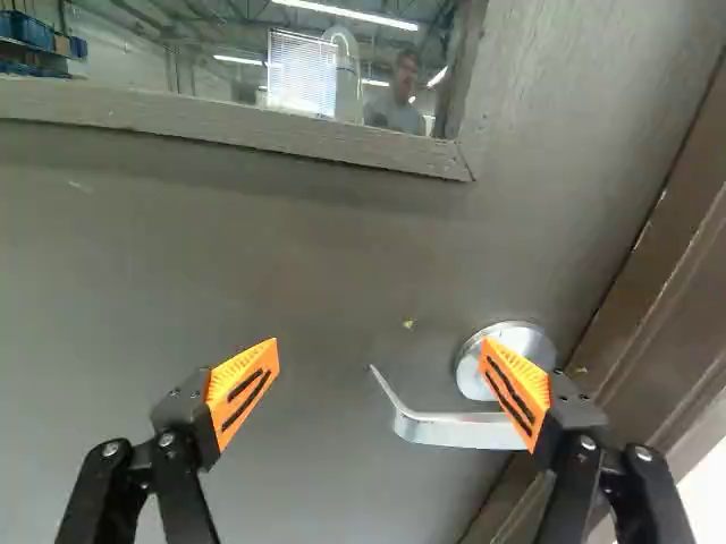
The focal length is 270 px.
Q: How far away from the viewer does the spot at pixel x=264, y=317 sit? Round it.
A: 22 centimetres
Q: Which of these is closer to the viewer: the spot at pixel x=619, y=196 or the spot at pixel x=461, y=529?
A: The spot at pixel x=619, y=196
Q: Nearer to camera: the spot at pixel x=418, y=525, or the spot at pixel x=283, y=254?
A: The spot at pixel x=283, y=254
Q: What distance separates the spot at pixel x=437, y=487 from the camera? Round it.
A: 33 centimetres
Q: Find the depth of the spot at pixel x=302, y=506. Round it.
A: 33 centimetres
